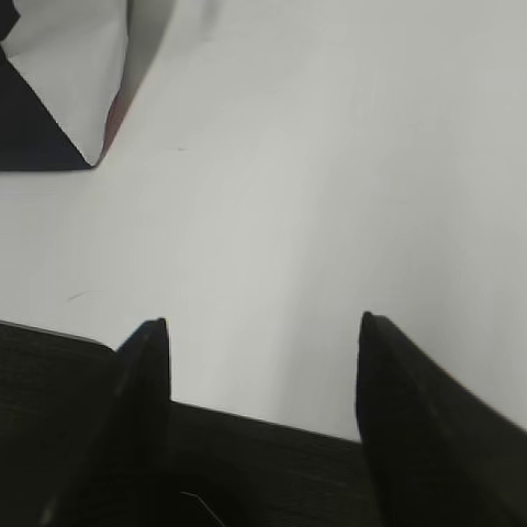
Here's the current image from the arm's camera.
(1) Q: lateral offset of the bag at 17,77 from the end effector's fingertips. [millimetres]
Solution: For the bag at 17,77: 138 millimetres to the left.
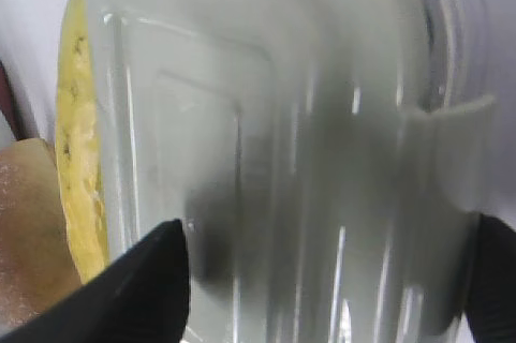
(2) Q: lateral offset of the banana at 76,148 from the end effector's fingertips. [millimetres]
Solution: For the banana at 76,148: 96 millimetres to the left.
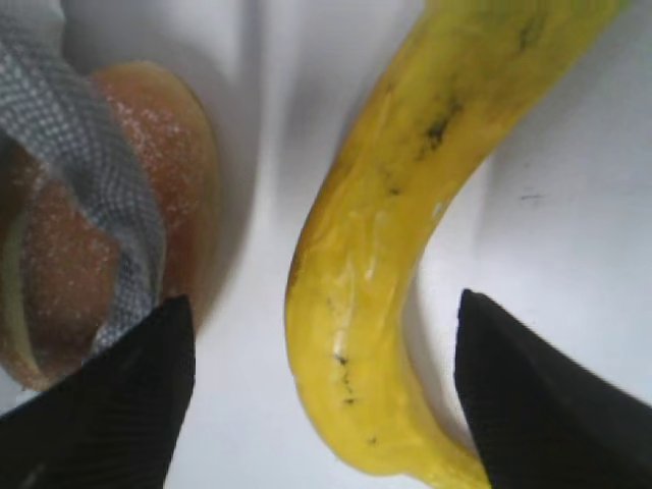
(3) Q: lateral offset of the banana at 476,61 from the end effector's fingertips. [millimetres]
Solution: For the banana at 476,61: 34 millimetres to the right.
